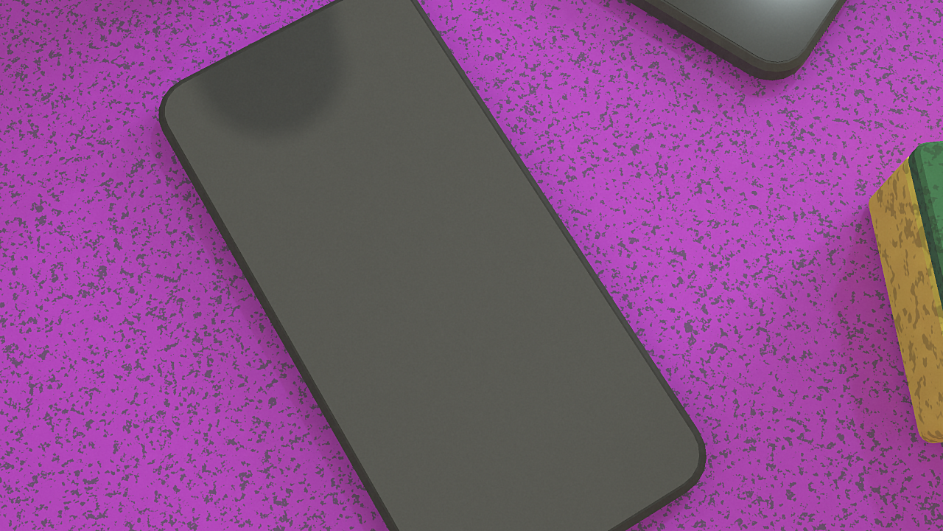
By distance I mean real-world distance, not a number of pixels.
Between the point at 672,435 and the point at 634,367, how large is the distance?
0.018 meters

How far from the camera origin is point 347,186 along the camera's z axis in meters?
0.303

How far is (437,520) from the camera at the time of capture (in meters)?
0.280

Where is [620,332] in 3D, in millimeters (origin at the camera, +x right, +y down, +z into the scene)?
(35, 16, 293)

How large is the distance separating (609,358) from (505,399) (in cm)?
2.7

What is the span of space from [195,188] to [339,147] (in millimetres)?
37

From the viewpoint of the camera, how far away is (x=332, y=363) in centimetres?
29.0

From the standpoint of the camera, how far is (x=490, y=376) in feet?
0.951

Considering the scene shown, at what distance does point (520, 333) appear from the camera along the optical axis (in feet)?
0.961

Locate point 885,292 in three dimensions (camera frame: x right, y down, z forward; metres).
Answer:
(0.102, 0.007, 0.306)

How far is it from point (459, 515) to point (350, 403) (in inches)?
1.42

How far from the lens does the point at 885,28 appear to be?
327 mm

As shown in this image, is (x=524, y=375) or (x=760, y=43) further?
(x=760, y=43)

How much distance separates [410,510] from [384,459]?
0.52 inches

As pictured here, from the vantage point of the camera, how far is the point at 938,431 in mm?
283

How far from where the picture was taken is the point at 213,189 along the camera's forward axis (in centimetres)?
30.3

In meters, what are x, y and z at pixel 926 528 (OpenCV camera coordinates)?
(0.106, 0.061, 0.289)

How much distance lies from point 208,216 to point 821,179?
0.509 feet

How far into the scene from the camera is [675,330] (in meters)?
0.302
